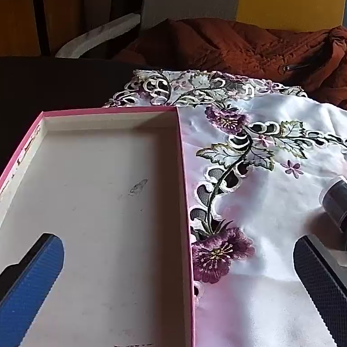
Question: Is point 176,266 more distant from the camera than 14 cm?
Answer: Yes.

Question: Is the flowered cloth at pixel 275,325 more distant from the camera than 9 cm?
Answer: Yes.

Question: Is point 8,76 more distant from the camera than 20 cm?
Answer: Yes.

